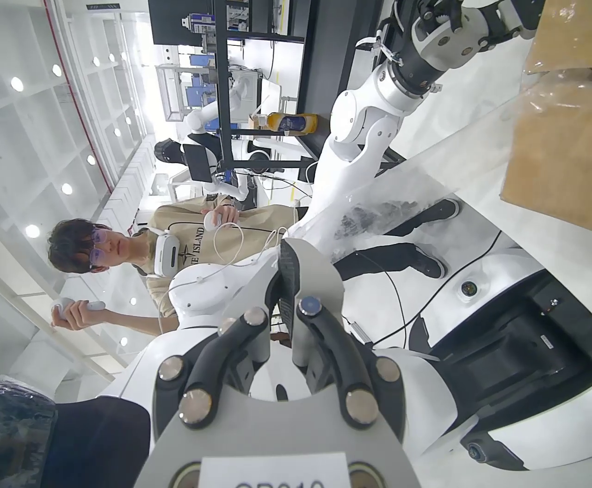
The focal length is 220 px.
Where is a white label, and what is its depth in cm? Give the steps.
Position in the image: (311, 470)
Edges: (201, 470), (348, 470)
Apparent span = 348 - 201 = 147 px
Physical span ≈ 3.2 cm
Depth = focal length * physical span / apparent span = 220 * 3.2 / 147 = 4.8 cm
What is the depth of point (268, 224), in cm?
85.4
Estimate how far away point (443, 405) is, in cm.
44.3
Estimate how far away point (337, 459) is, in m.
0.049
